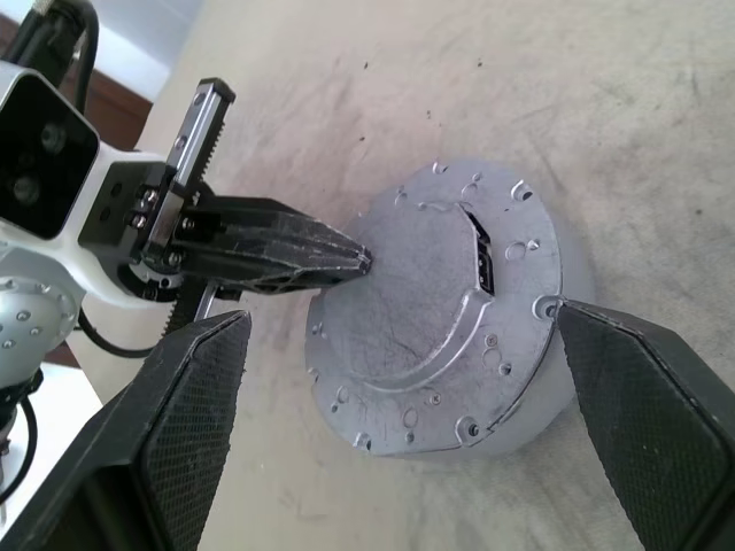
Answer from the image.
[request] Next: overall length of the grey round metal lid at column 425, row 349.
Options: 7.9 inches | 3.6 inches
[reply] 3.6 inches
